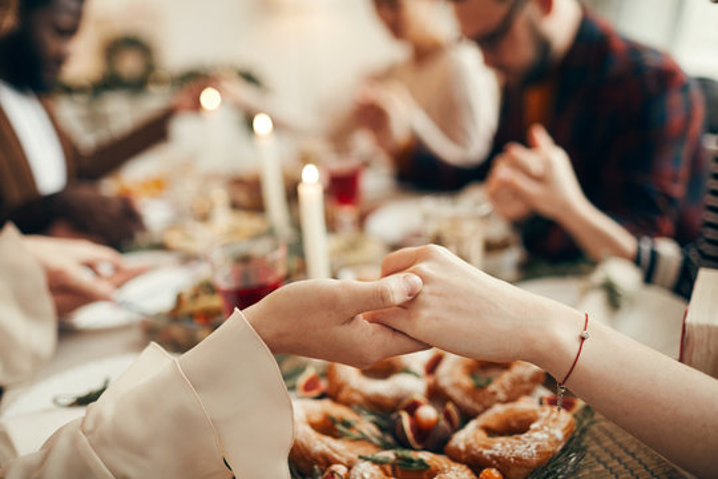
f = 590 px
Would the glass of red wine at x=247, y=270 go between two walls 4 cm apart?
no
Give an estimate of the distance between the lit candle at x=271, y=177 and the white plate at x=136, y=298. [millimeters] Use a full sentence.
The actual distance between the lit candle at x=271, y=177 and the white plate at x=136, y=298 is close to 302 mm.
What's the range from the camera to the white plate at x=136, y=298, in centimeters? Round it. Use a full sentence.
The estimated depth of the white plate at x=136, y=298 from the camera is 81 cm.
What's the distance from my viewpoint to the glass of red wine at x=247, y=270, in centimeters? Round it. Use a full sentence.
The glass of red wine at x=247, y=270 is at a depth of 72 cm.
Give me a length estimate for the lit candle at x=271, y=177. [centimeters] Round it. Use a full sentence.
The longest side of the lit candle at x=271, y=177 is approximately 22 cm.
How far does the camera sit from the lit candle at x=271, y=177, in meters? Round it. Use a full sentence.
The lit candle at x=271, y=177 is at a depth of 0.99 m.
